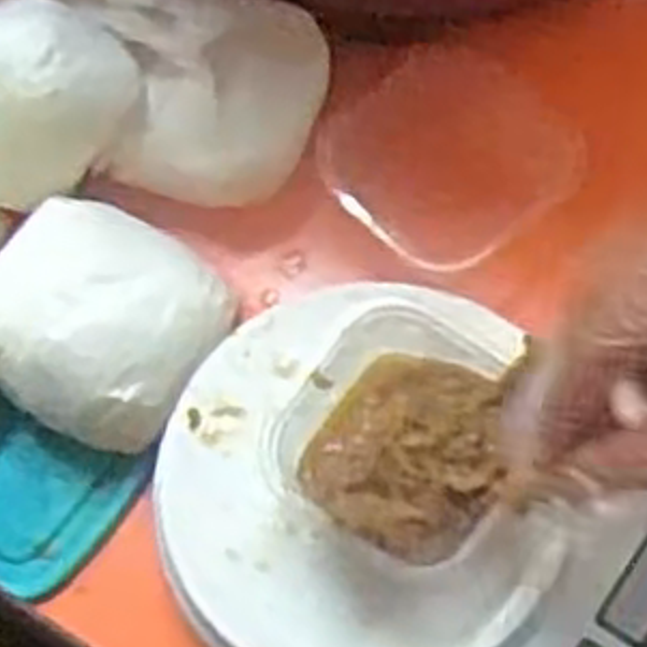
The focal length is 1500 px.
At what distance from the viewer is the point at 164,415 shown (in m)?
0.514

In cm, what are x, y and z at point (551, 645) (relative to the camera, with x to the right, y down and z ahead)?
(7.5, 10.6, 48.7)

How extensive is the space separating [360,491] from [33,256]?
149 mm

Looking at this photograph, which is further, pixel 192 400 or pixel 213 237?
pixel 213 237

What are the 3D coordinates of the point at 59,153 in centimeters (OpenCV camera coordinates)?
(-9.5, -6.1, 54.2)

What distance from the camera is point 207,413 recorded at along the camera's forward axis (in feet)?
1.673

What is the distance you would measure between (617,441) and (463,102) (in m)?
0.208

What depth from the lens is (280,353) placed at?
20.54 inches

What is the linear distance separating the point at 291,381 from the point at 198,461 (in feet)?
0.139

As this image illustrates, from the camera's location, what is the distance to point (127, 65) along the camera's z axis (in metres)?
0.534

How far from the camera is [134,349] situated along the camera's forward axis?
1.660 feet

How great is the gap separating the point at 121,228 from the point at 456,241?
12.4 cm

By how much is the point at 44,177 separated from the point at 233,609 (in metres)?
0.175

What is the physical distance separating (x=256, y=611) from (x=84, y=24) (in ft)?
0.712

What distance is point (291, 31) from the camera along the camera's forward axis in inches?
21.71

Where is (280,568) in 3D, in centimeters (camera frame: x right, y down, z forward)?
(-1.4, 8.0, 49.0)

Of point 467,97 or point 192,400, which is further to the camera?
point 467,97

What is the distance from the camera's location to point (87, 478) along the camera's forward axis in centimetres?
53.9

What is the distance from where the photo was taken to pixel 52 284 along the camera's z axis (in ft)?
1.699

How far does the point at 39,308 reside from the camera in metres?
0.512
